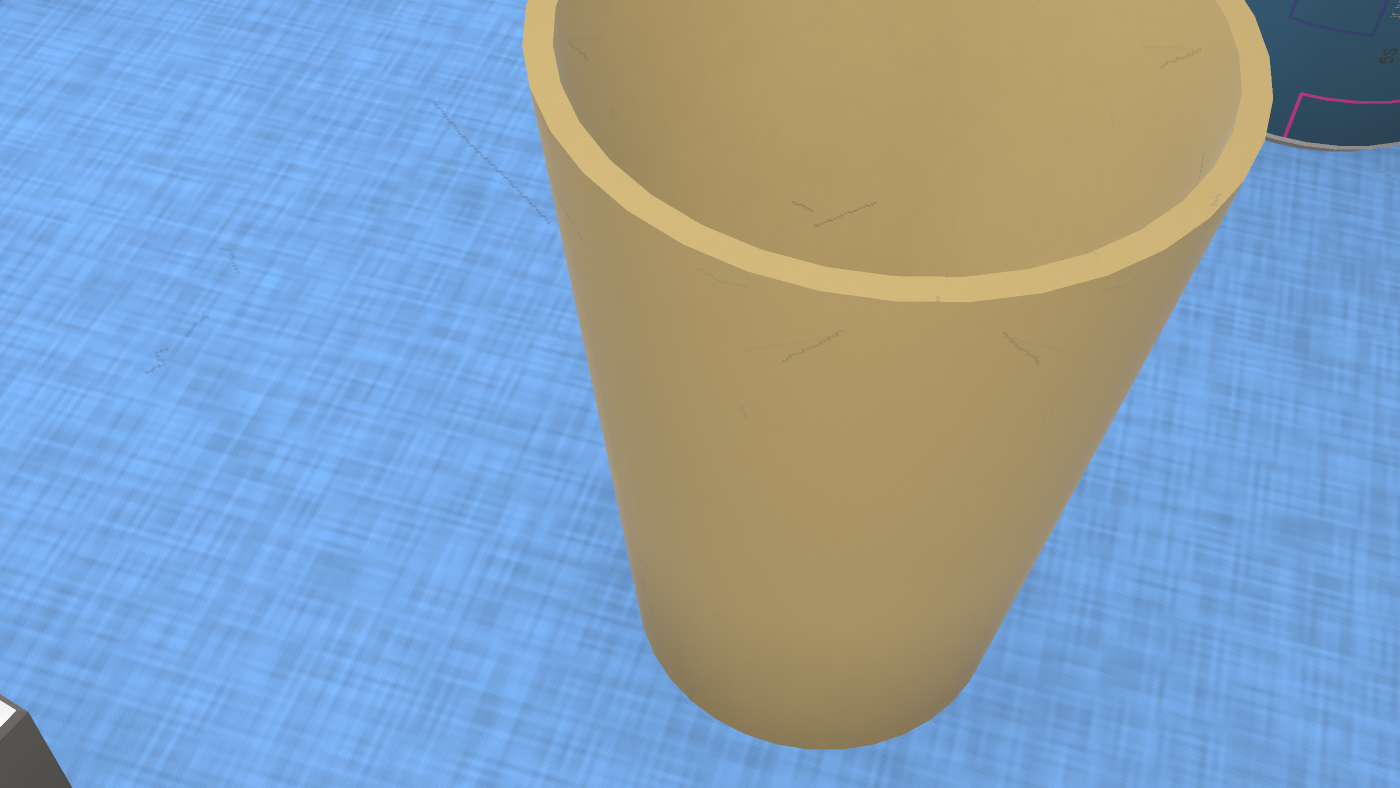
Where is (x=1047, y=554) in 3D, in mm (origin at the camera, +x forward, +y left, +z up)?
(249, -52, -24)

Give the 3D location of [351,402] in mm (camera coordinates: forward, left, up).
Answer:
(264, 56, -1)

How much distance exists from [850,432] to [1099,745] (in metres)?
0.092

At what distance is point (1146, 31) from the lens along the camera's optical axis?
0.183 metres

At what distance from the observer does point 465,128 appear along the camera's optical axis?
0.307m

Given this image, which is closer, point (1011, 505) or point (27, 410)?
point (1011, 505)

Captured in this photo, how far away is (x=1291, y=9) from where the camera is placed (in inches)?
11.24

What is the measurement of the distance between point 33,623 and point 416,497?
57 mm

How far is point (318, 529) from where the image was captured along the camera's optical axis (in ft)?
0.815

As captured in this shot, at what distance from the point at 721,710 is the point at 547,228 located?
0.334ft

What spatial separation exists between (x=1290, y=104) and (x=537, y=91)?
0.615 ft

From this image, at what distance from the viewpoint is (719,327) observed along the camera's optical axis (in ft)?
0.501

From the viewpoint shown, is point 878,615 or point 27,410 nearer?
point 878,615

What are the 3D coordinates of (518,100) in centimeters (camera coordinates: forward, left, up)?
(31.3, 3.4, 5.6)

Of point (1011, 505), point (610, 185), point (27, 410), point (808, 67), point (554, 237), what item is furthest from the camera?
point (554, 237)

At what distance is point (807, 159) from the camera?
0.217 meters

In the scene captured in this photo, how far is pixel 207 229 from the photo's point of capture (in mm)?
289

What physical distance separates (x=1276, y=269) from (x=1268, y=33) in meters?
0.042

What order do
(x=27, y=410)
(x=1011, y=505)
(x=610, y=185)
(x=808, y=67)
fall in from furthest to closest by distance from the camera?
(x=27, y=410)
(x=808, y=67)
(x=1011, y=505)
(x=610, y=185)

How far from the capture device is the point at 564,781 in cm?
22.3

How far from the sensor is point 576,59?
0.577 ft

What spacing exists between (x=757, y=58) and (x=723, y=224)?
0.025 metres

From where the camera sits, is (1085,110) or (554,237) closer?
(1085,110)
